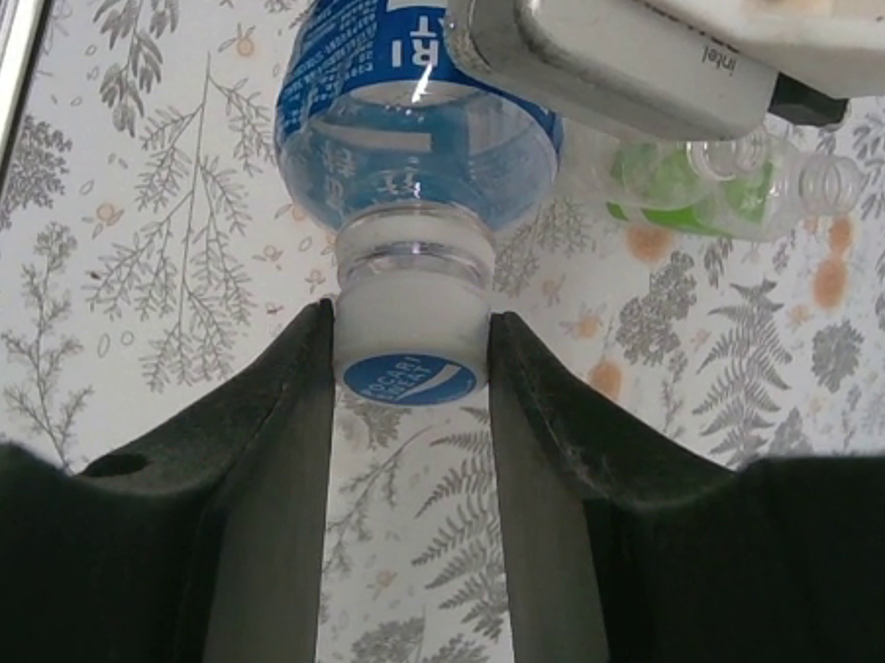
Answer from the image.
Prompt: Hey, how wide's the white bottle cap located at [413, 324]?
Response: ~2.9 cm

Prompt: What's the range from the camera to the white bottle cap located at [413, 324]?
Response: ~13.9 cm

